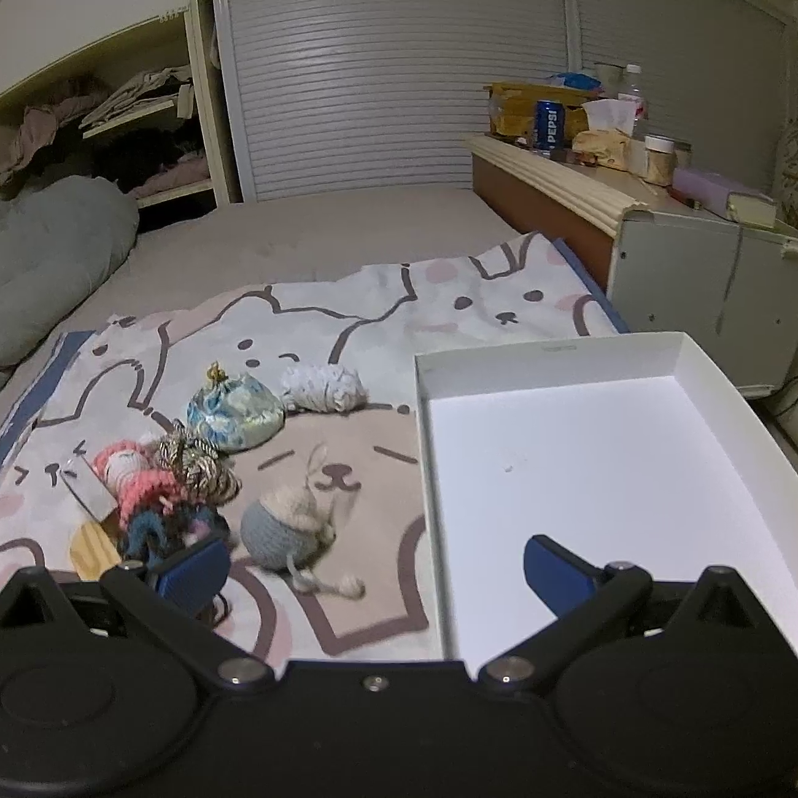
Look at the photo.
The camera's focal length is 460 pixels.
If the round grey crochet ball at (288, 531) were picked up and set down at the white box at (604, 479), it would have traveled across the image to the right.
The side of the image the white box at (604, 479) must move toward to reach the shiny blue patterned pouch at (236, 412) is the left.
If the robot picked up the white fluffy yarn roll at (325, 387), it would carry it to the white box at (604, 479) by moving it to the right in the frame.
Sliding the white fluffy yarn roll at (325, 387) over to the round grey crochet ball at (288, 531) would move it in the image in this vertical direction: down.
